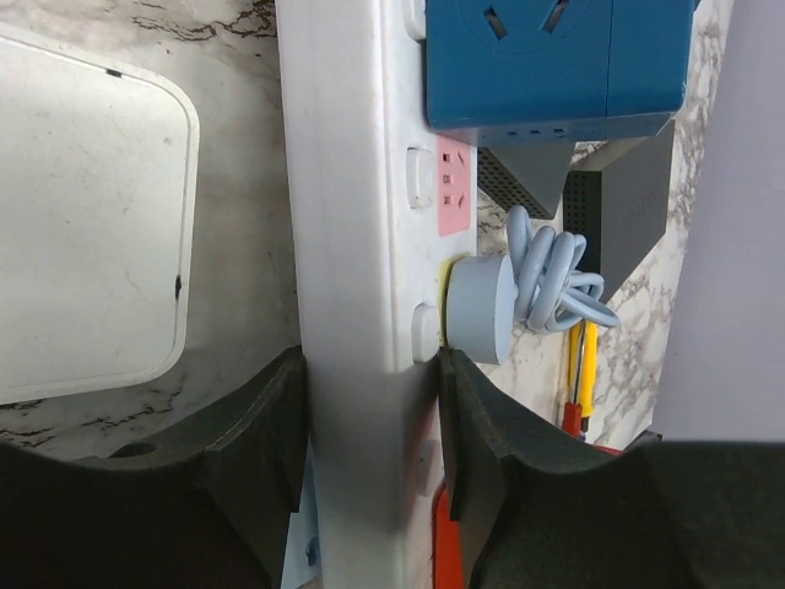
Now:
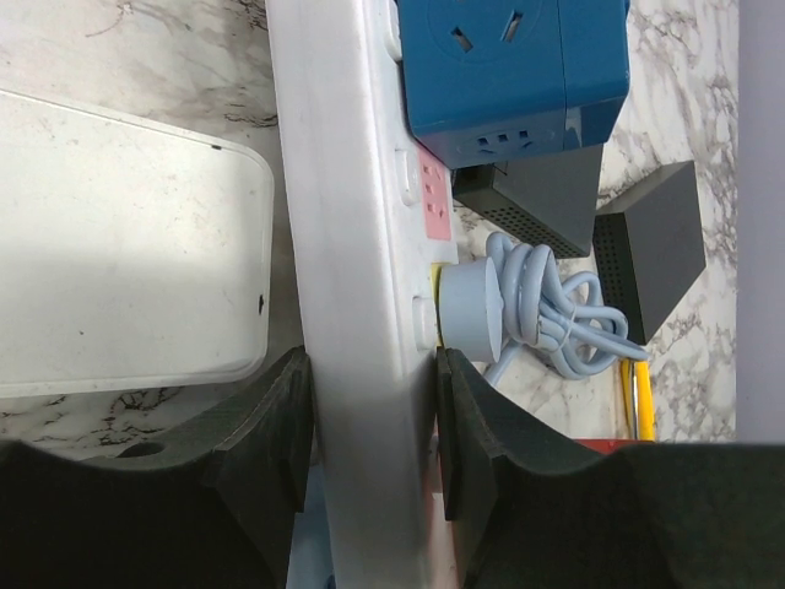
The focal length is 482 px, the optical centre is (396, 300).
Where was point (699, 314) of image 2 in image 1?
[649, 275]
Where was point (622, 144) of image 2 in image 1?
hidden
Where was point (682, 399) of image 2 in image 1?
[620, 357]
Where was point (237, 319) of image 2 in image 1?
[144, 308]
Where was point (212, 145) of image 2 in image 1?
[107, 69]
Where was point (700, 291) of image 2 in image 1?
[654, 253]
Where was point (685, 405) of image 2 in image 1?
[621, 363]
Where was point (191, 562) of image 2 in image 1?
on the gripper
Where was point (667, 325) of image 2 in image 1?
[621, 287]
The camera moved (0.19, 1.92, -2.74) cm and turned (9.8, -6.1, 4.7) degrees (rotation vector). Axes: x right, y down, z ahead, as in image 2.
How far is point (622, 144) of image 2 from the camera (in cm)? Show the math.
Match in image 1: hidden, so can't triangulate
Depth by eye ≈ 37.2 cm
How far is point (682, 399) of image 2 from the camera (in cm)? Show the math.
Match in image 1: (620, 357)
Lens distortion: small
With the camera's turn undone = (620, 357) rotated by (-9.8, 6.1, -4.7) degrees = (703, 426)
Shift in y = 426 − 399 = 27 px
Pixels from centre = 426 − 300 = 126 px
Depth = (focal length × move down − pixels from centre × move ahead) ÷ shift = (482 × 1.92 − 126 × (-2.74)) ÷ 27 = (925.44 − (-345.24)) ÷ 27 = 1270.68 ÷ 27 = 47.1 cm
